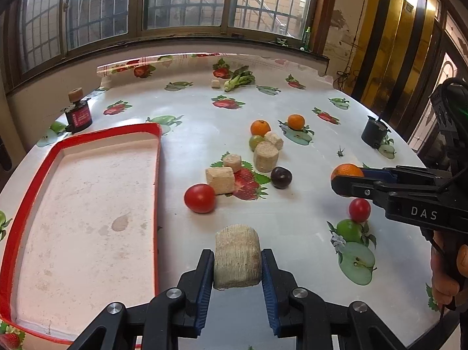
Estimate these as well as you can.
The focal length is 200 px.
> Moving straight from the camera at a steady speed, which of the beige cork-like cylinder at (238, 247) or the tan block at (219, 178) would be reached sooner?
The beige cork-like cylinder.
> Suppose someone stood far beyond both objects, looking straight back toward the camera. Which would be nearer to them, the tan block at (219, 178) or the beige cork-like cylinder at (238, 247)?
The tan block.
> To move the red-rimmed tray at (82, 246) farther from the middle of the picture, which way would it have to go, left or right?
Left.
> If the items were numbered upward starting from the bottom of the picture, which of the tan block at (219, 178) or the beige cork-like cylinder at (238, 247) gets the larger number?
The tan block.
